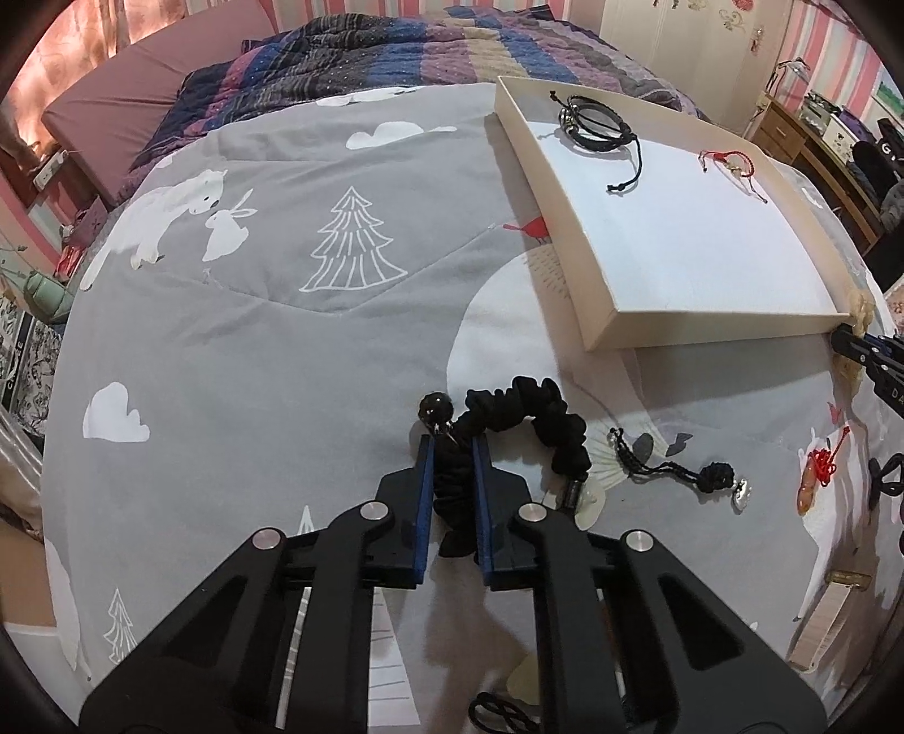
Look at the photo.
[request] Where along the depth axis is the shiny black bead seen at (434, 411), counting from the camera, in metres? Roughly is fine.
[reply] I'd estimate 0.13 metres.
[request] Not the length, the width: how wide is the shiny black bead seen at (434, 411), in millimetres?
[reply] The shiny black bead seen at (434, 411): about 13 millimetres.
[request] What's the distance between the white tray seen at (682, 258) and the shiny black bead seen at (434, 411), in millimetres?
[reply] Close to 176 millimetres.
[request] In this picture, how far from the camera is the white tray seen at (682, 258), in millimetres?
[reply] Estimated at 174 millimetres.
